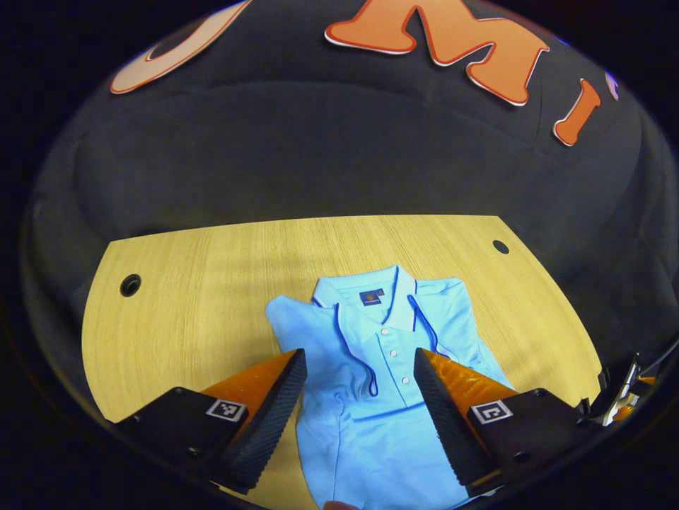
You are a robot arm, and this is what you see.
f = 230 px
1. The spot at (425,181) is how far from the camera (centimetres)? Use a full sentence.
In this image, the depth of the spot at (425,181) is roughly 42.4 centimeters.
2. Identify whichever of the spot at (280,105) and the spot at (461,298) lies farther from the camera. Use a full sentence.
Out of the spot at (280,105) and the spot at (461,298), the one further from the camera is the spot at (461,298).
3. Camera-wise, the spot at (298,324) or the spot at (291,211), which is closer? Use a full sentence.
Between the spot at (298,324) and the spot at (291,211), the lens is nearest to the spot at (298,324).
4. Between the spot at (245,214) and the spot at (260,287), what's closest to the camera? Use a full sentence.
Of the spot at (245,214) and the spot at (260,287), the shallower in depth is the spot at (260,287).
5. How far apart, point to point, are the spot at (298,324) and the spot at (280,105) (centimetres)? Use a full sentence.
Going straight from the spot at (298,324) to the spot at (280,105) covers 34.2 centimeters.
